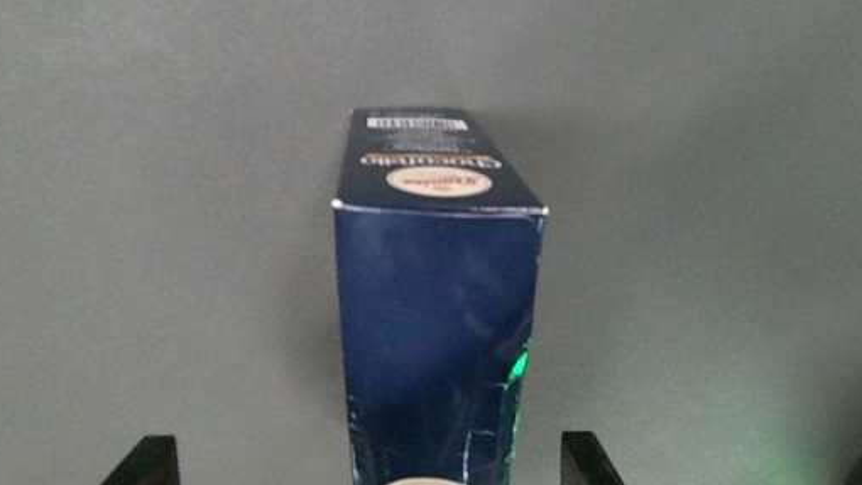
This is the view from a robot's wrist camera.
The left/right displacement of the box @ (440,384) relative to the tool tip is 1.7 centimetres to the right.
